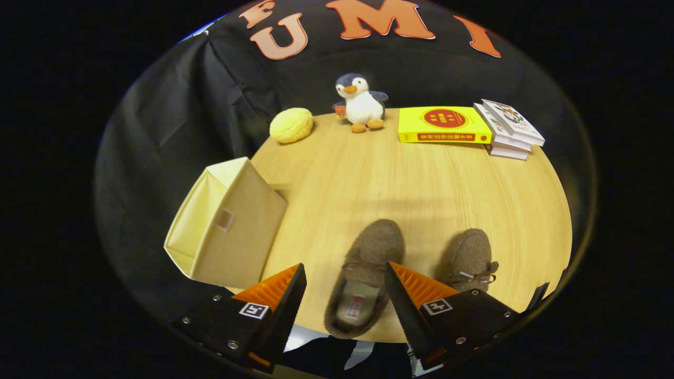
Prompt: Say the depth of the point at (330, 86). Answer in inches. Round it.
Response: 25

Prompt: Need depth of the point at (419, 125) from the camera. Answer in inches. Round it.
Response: 16

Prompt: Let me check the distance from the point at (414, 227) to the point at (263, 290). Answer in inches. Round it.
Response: 11

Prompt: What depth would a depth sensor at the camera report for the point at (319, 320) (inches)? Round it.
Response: 9

